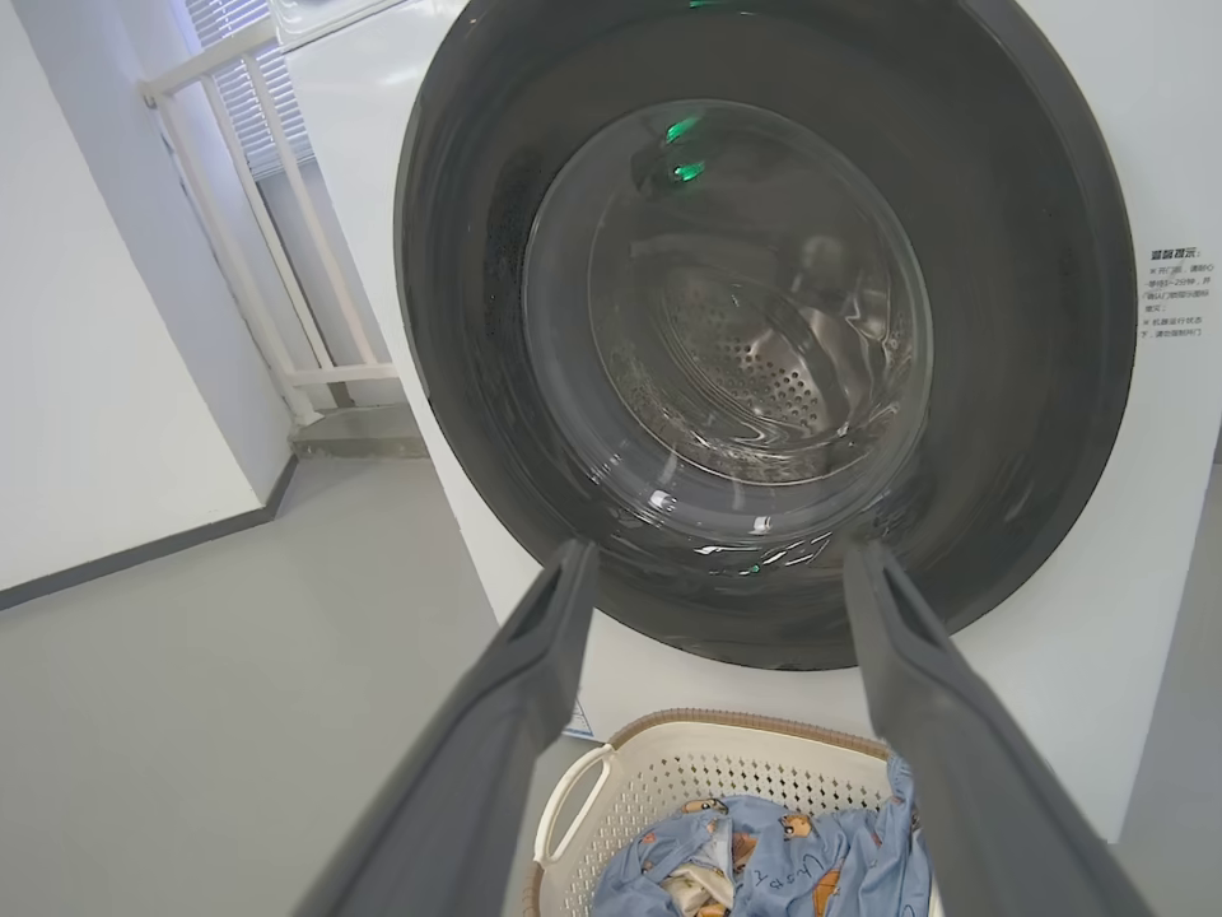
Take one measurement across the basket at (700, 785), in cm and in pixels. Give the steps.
Actual size: about 24.2 cm
Edges: (535, 846), (843, 733)
Size in the image = sqrt((843 - 535)^2 + (846 - 733)^2) = 328 px
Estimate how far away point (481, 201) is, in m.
0.389
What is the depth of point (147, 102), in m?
1.274
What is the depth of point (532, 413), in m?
0.470
